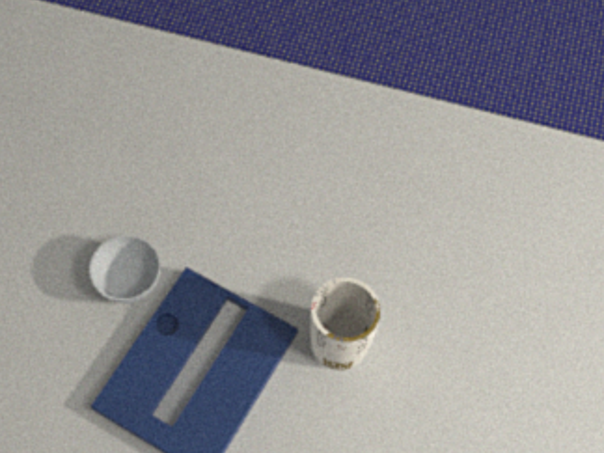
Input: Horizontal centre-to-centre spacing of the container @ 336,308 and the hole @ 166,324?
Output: about 15 cm
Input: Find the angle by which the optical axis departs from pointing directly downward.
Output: about 26°
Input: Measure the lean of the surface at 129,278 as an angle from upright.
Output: about 90°
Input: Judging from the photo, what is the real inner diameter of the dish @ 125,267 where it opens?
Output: about 6 cm
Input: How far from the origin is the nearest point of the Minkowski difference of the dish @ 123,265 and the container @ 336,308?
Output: about 13 cm
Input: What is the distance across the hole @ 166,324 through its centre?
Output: about 2 cm
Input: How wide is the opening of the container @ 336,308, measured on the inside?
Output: about 5 cm
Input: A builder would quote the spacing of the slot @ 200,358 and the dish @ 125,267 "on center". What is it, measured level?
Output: about 10 cm
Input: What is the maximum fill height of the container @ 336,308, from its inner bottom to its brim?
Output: about 7 cm
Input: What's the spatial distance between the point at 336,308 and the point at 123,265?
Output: about 19 cm
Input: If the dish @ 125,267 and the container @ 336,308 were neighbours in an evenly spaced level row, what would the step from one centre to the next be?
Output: about 19 cm
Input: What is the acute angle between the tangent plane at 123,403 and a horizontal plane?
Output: about 0°
